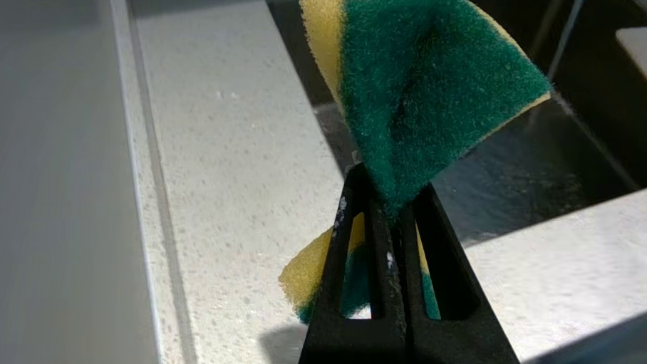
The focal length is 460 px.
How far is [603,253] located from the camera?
16.20 inches

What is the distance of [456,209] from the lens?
668mm

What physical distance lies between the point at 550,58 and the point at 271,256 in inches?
26.96

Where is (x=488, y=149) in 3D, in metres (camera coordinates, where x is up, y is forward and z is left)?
(0.052, 0.752, -0.272)

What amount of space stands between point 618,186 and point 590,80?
0.606 feet

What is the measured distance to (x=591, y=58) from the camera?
0.74 meters

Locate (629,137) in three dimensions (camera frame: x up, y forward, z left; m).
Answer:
(0.069, 0.695, -0.475)

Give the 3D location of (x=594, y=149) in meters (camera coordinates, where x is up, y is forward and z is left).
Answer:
(0.053, 0.746, -0.450)

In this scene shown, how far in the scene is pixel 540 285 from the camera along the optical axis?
392 mm

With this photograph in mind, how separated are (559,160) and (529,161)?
5.0cm

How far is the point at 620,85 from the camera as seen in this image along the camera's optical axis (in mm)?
696

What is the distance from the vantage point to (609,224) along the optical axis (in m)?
0.43

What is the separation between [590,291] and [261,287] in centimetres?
28.5

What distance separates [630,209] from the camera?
1.454 feet

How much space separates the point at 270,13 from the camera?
617 millimetres

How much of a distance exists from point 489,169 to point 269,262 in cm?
45.2

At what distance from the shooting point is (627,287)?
393 millimetres
